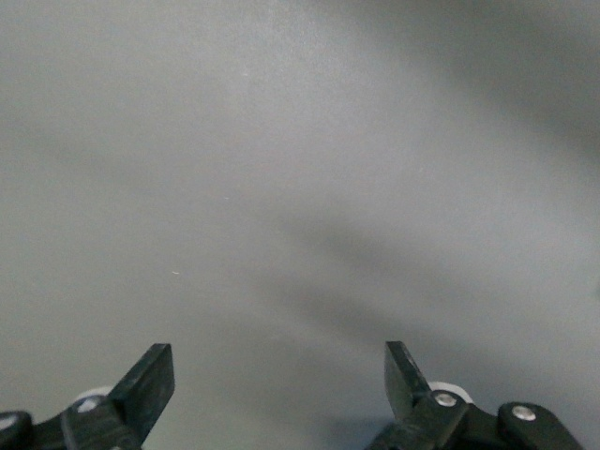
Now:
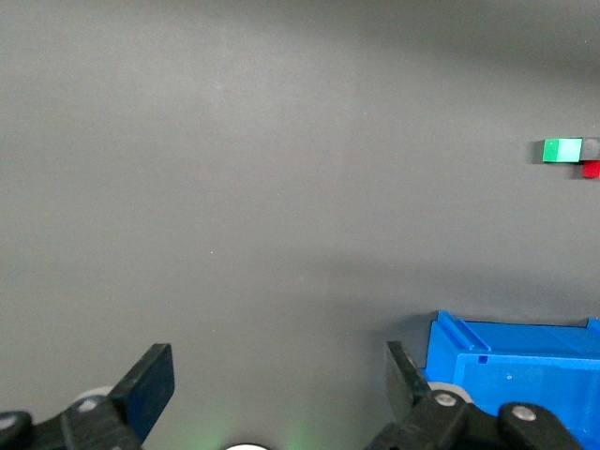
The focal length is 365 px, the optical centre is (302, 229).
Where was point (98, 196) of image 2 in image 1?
[53, 162]
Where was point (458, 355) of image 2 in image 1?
out of view
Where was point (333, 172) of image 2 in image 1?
[355, 228]
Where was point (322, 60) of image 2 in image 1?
[391, 84]
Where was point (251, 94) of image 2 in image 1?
[285, 97]
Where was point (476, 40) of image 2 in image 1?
out of view
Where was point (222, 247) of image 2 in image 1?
[191, 272]
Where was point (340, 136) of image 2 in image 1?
[380, 187]
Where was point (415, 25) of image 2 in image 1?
[527, 78]
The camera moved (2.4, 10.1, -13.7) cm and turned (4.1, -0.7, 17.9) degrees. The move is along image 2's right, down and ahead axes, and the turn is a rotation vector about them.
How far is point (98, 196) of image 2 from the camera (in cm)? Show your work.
Match in image 1: (53, 162)
Lens distortion: small
Corrected for the turn = (53, 162) rotated by (-4.1, 0.7, -17.9) degrees = (56, 267)
Disparity in y = 267 − 196 = 71 px
Pixels from centre = 267 − 229 = 38 px
Depth = (focal length × move down − pixels from centre × move ahead) ÷ disparity = (365 × 10.1 − 38 × (-13.7)) ÷ 71 = (3686.5 − (-520.6)) ÷ 71 = 4207.1 ÷ 71 = 59.3 cm
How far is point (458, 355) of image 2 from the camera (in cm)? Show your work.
Match in image 1: out of view, so can't triangulate
Depth by eye ≈ 50.7 cm
